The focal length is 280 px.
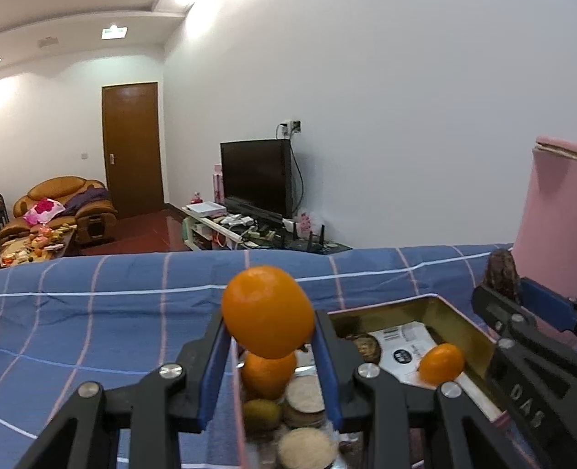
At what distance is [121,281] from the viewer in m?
0.263

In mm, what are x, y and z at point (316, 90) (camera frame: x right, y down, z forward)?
(162, -787, 1387)

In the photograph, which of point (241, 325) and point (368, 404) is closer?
point (368, 404)

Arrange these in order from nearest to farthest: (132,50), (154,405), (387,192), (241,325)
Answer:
(154,405), (241,325), (387,192), (132,50)

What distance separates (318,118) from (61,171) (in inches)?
144.85

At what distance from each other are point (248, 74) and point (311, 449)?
7.194 ft

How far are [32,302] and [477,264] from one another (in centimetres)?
57.0

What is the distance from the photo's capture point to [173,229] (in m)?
3.264

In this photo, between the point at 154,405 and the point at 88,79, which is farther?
the point at 88,79

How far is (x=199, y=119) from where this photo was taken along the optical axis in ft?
8.861

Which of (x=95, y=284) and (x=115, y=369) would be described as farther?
(x=95, y=284)

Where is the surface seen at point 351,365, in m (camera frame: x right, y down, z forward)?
(0.021, 0.042, 0.082)

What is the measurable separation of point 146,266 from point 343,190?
1222 mm

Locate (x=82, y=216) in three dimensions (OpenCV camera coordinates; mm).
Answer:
(-2252, -226, 2472)

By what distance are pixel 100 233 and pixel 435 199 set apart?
3.163 meters

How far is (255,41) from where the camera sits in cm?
168.9

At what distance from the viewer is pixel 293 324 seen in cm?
10.1

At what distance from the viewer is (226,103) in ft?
7.115

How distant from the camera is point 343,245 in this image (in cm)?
145.6

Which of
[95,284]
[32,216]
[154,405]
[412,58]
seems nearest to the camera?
[154,405]

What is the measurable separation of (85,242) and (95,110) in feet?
6.755

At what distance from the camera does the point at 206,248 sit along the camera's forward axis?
209.5 cm

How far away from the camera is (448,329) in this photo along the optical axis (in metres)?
0.228
